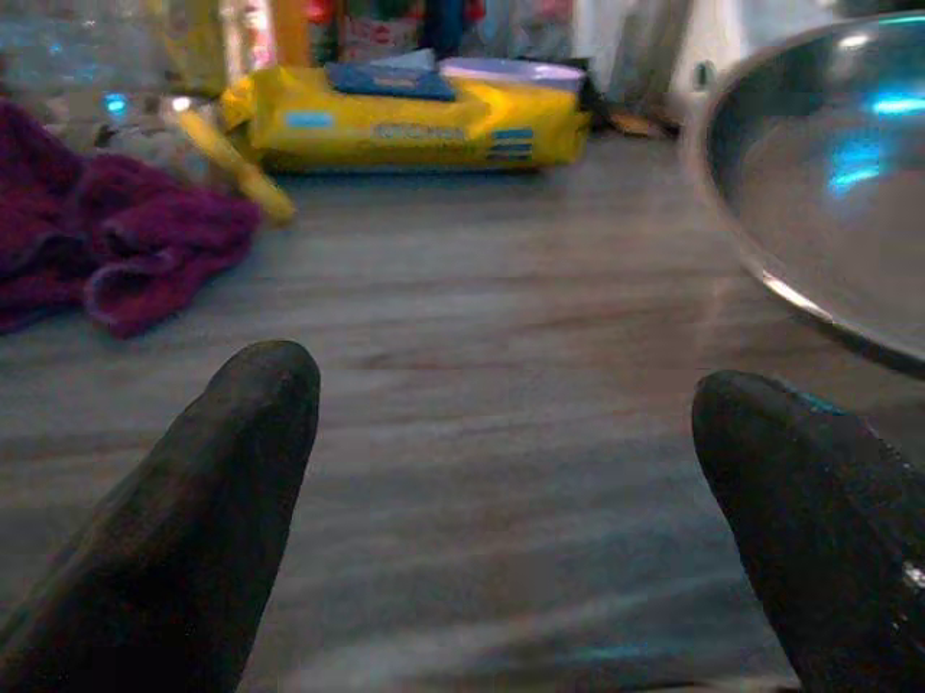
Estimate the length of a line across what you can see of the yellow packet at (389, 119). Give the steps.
Physical span ≈ 24.7 cm
Opposite edges: (226, 119), (588, 119)
Span in the image = 588 − 226 = 362 px
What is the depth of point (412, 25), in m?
0.554
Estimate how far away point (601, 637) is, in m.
0.134
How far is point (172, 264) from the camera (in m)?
0.240
